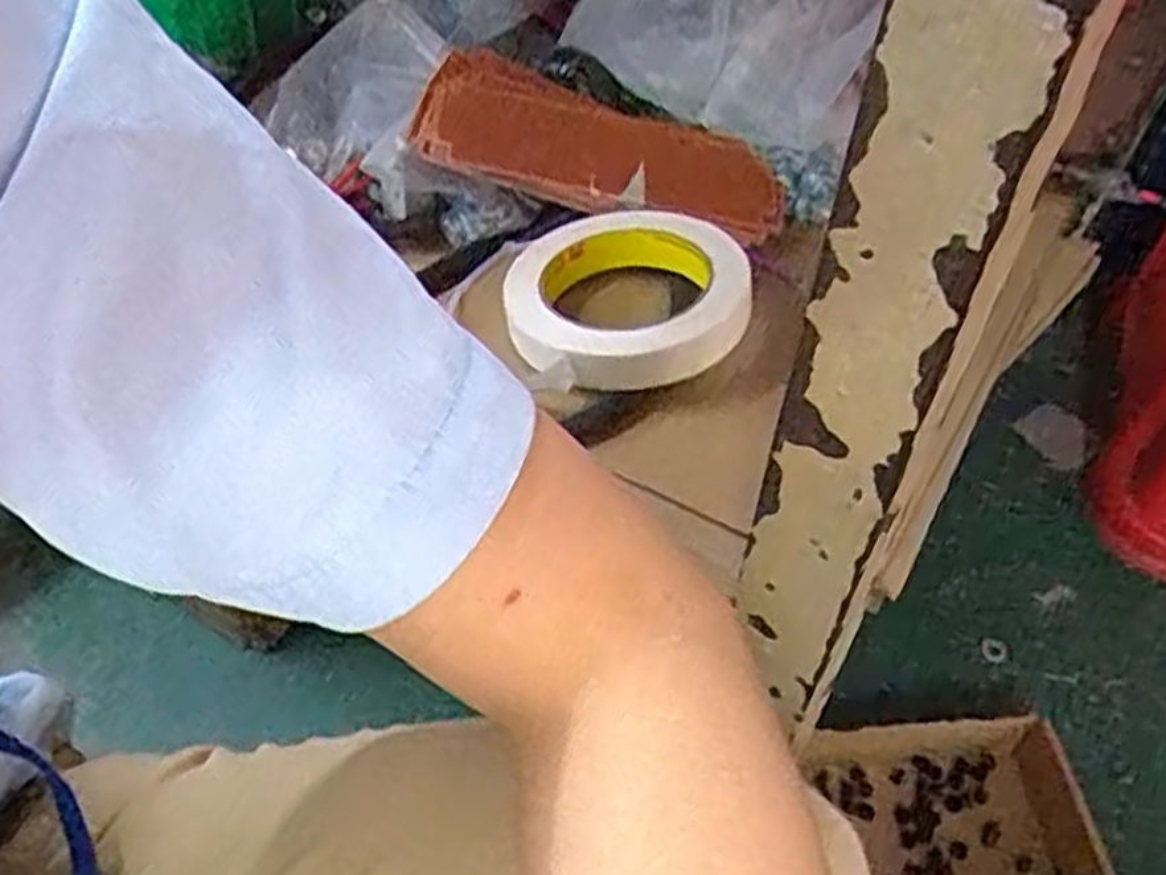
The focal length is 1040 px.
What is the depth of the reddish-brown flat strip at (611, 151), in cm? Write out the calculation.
Edges: (423, 94), (782, 221)
Physical size ~ 20.2 cm
Size in the image = sqrt((782 - 423)**2 + (221 - 94)**2) = 381 px
Distance = focal length * physical size / size in the image = 1040 * 20.2 / 381 = 55.1 cm
